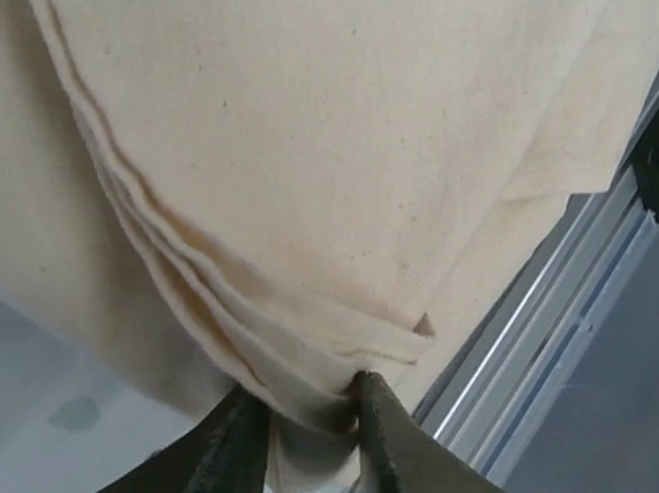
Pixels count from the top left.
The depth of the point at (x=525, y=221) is 0.192 m.
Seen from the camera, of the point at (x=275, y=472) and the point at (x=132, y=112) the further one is the point at (x=275, y=472).
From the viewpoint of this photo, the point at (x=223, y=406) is 0.118 m away.
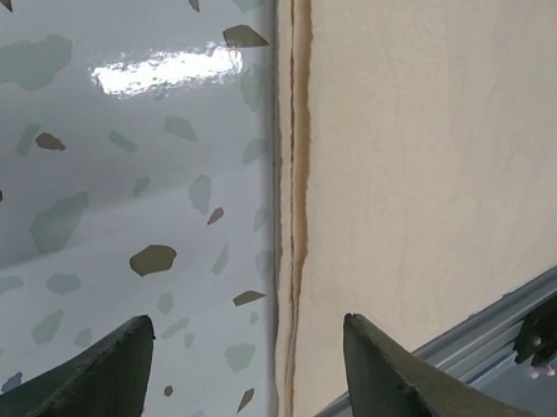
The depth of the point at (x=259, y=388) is 0.276 m.
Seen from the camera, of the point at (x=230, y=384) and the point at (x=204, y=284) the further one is the point at (x=230, y=384).
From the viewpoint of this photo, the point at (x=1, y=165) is 0.145 m away.
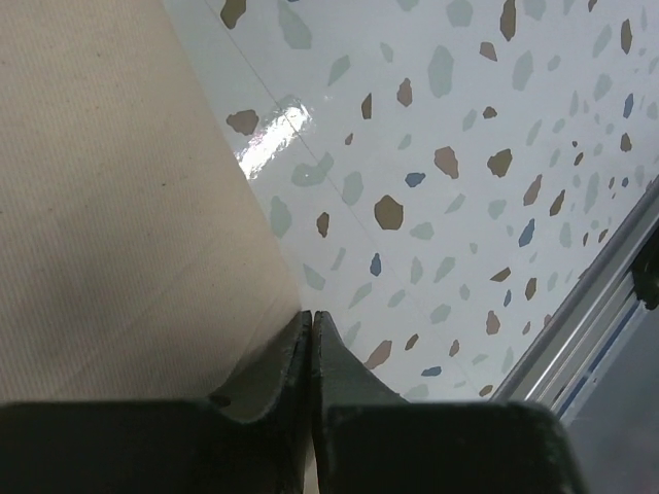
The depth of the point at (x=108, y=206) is 0.117 m.
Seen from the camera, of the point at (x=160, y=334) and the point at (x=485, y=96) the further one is the point at (x=485, y=96).
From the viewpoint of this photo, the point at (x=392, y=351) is 0.210 m away.
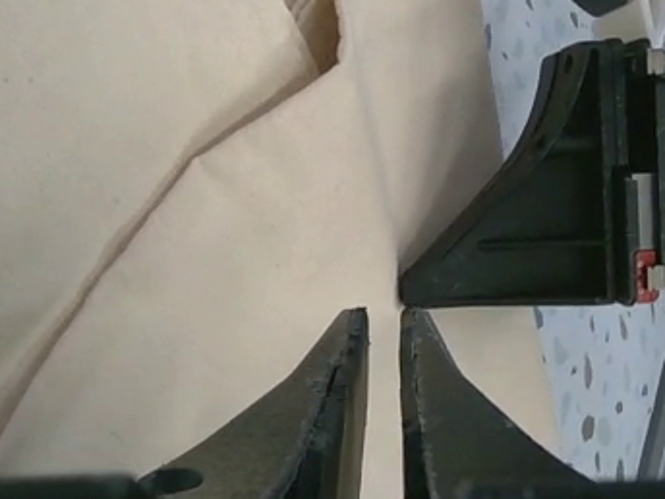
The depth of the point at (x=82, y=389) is 0.203 m.
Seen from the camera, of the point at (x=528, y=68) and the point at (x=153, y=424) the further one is the point at (x=528, y=68).
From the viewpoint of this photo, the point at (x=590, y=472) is 0.460 m away.
